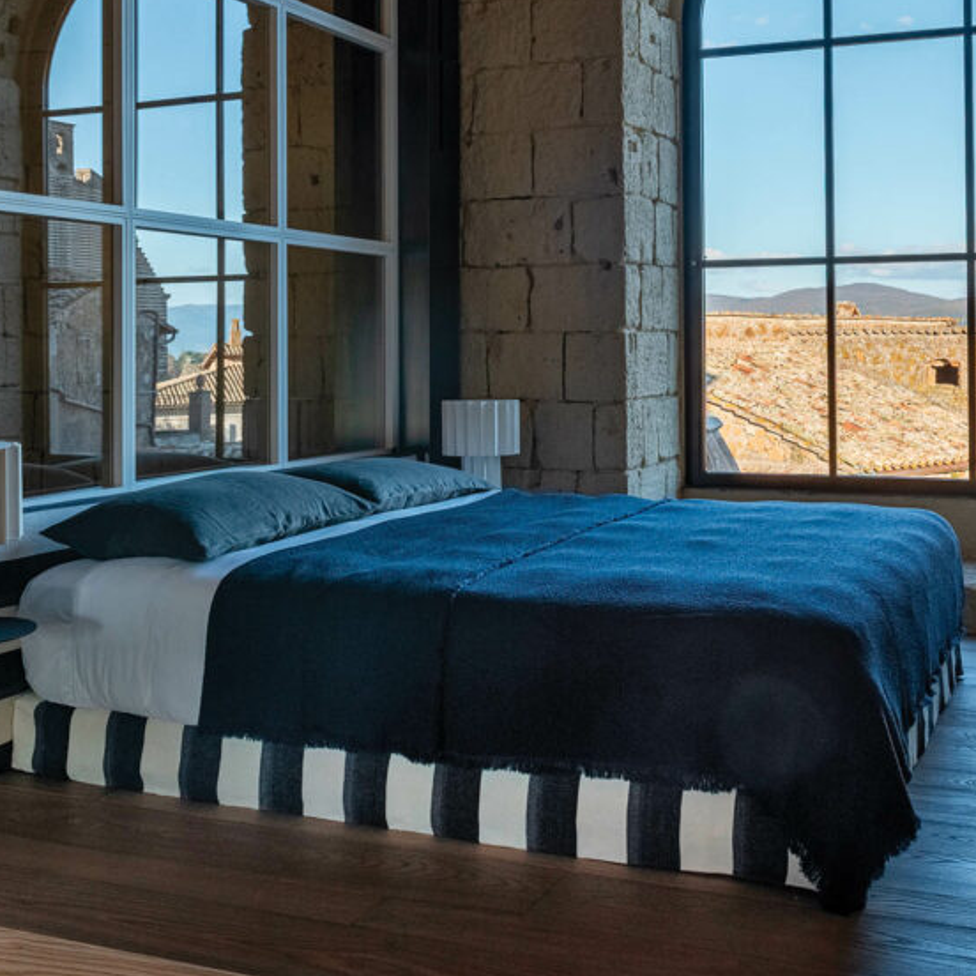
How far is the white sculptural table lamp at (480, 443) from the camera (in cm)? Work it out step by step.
Endpoints: (492, 399), (492, 487)
Actual size ≈ 29.5 cm
Size in the image = 487 − 399 = 88 px
Focal length ≈ 1360 px
Distance from the camera = focal length × actual size / size in the image = 1360 × 29.5 / 88 = 455.9 cm
